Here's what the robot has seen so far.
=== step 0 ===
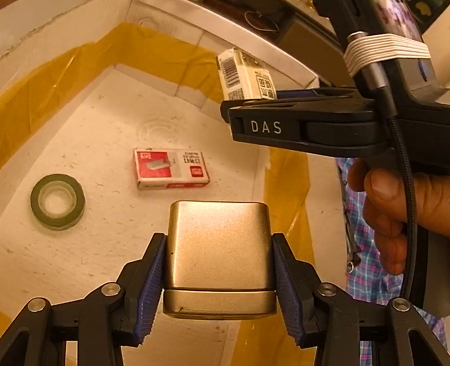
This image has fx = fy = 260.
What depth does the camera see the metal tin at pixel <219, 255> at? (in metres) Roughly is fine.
Approx. 0.11 m

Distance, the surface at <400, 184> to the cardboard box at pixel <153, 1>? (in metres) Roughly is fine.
Approx. 0.27 m

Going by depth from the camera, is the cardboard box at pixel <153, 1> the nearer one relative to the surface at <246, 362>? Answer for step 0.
Nope

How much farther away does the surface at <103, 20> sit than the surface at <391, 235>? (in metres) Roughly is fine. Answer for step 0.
Approx. 0.07 m

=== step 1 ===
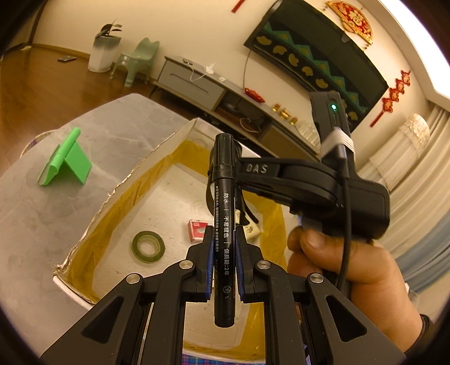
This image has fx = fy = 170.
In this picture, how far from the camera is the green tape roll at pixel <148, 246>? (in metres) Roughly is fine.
Approx. 0.22 m

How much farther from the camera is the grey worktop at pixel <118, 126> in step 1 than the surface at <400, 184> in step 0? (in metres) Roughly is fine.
0.25 m

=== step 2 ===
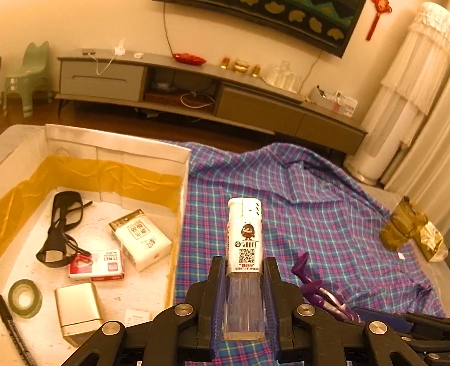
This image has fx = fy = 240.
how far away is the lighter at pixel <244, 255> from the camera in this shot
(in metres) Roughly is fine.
Approx. 0.12 m

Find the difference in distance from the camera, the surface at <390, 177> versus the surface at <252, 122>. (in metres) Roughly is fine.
Approx. 0.25 m

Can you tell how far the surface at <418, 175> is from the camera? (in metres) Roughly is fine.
Approx. 1.50 m

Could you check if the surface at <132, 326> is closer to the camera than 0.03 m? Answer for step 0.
Nope

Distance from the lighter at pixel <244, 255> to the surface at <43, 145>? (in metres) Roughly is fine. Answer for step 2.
Approx. 0.32 m

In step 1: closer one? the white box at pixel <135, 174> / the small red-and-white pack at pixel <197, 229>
The white box

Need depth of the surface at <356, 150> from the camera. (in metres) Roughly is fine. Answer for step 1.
Approx. 1.64 m

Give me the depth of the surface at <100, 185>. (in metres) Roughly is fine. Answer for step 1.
Approx. 0.24 m

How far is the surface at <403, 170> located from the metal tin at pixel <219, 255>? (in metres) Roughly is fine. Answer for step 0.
Approx. 0.08 m

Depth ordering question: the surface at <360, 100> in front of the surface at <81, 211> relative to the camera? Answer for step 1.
Nope

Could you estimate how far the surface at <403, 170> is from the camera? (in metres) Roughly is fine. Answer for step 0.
Approx. 0.08 m

